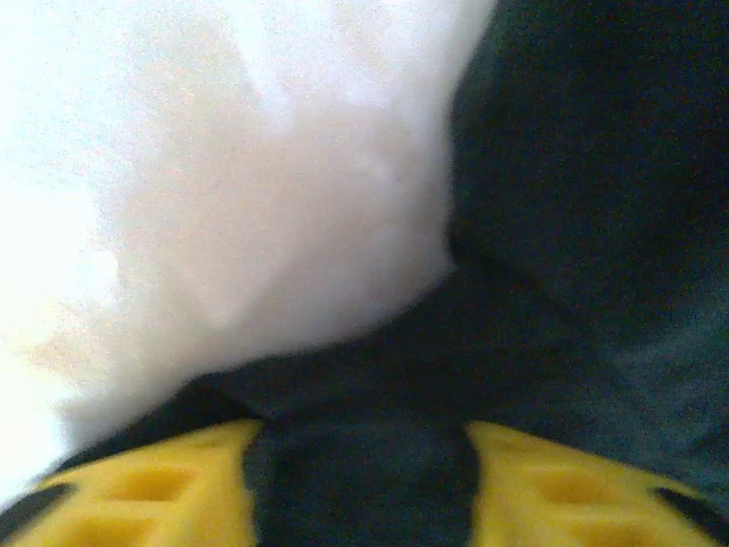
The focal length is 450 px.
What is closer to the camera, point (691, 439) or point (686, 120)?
point (686, 120)

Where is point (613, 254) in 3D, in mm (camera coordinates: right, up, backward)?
(47, 4, -81)

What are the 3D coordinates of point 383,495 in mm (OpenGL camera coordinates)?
(6, -46, -94)

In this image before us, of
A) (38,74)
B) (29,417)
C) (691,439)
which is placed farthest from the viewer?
(691,439)

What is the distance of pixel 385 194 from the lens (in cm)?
7.6

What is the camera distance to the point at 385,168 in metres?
0.074

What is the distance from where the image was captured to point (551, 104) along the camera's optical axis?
0.228 feet

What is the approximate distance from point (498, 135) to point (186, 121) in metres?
0.048

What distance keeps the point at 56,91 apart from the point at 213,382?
54 millimetres

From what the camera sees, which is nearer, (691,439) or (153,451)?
(153,451)

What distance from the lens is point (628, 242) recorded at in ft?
0.265

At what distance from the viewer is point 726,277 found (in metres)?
0.084

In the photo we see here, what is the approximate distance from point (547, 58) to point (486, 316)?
0.044 m

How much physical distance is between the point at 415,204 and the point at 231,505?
60 mm

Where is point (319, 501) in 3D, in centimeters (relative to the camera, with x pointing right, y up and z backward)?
(-0.8, -4.7, -9.3)

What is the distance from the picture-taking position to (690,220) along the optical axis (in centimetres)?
8.0

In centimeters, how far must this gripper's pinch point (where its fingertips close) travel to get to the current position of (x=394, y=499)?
1.4

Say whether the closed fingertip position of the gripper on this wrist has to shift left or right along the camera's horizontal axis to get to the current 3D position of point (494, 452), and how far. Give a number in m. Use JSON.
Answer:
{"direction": "right", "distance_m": 0.023}

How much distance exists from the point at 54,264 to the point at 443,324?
67mm

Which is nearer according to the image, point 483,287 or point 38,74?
point 38,74

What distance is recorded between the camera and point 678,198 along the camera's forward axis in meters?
0.078

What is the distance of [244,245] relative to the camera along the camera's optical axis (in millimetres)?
76

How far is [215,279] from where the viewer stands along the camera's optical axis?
7.8 cm

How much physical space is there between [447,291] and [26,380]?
7.8 centimetres

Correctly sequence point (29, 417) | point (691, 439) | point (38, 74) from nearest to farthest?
1. point (38, 74)
2. point (29, 417)
3. point (691, 439)

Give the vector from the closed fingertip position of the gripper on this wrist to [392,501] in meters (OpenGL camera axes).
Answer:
(0.007, -0.013, 0.000)
